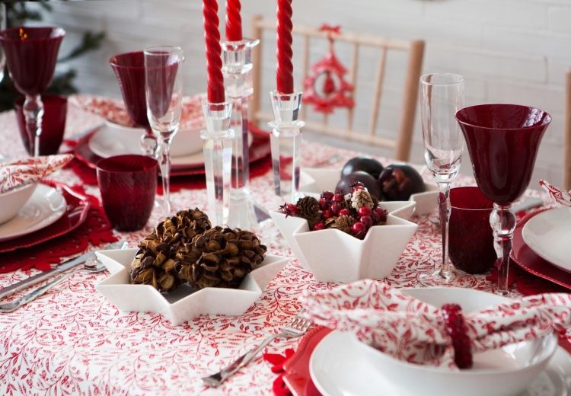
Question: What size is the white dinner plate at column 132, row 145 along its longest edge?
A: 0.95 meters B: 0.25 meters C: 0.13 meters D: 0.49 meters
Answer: B: 0.25 meters

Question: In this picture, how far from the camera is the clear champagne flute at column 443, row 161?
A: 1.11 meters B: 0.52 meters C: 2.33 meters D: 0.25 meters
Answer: A: 1.11 meters

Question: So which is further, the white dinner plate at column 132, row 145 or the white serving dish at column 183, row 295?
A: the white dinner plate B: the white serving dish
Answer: A: the white dinner plate

